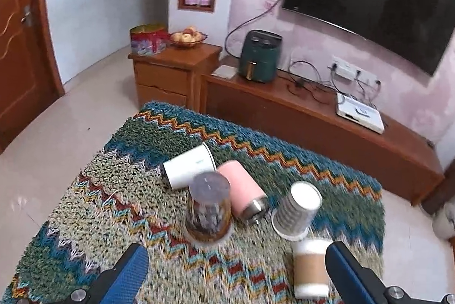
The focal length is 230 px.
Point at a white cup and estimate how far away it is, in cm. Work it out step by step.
Pixel: (189, 165)
Opposite edges: (167, 179), (212, 156)
Apparent size = √((212 - 167)² + (179 - 156)²) = 51 px
Physical size ≈ 8.7 cm
Distance from the camera = focal length × physical size / apparent size = 230 × 8.7 / 51 = 39.2 cm
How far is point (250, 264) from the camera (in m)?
0.354
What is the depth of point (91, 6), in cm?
135.4
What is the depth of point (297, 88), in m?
1.328
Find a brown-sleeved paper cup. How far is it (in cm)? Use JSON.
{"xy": [310, 268], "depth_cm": 30.5}
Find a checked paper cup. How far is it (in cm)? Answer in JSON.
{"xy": [297, 211], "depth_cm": 34.6}
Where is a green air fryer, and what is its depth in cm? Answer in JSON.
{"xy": [258, 56], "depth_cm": 114.7}
